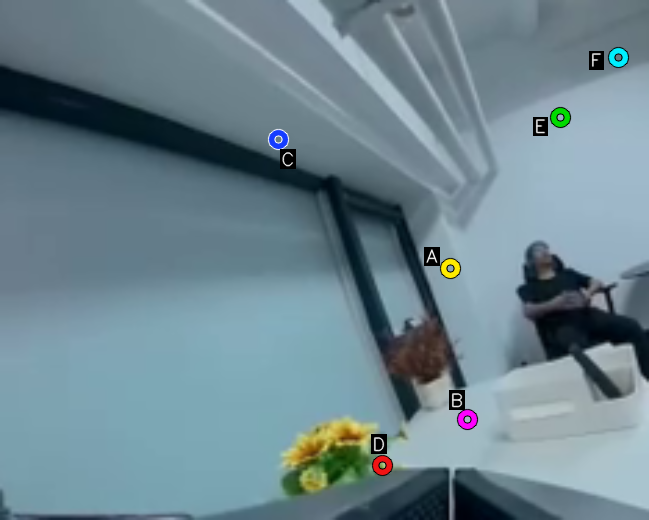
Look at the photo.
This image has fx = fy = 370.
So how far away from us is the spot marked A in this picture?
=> 2.46m
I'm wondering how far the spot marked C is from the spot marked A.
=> 1.56m
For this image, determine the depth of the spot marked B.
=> 0.78m
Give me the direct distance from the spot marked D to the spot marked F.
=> 4.05m
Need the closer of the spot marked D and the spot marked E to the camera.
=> the spot marked D
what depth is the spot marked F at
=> 2.54m
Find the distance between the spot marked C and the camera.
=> 1.44m
